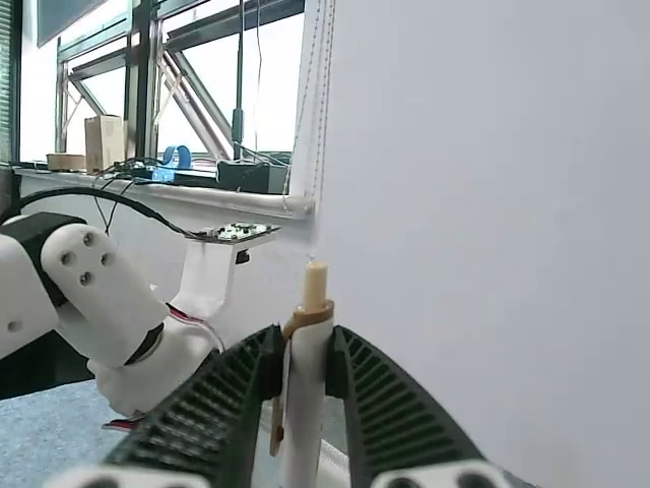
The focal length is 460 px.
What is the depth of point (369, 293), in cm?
63.0
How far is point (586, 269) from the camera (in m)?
0.438
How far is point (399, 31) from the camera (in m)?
0.563
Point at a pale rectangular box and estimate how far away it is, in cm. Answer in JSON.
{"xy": [105, 129], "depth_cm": 132.1}
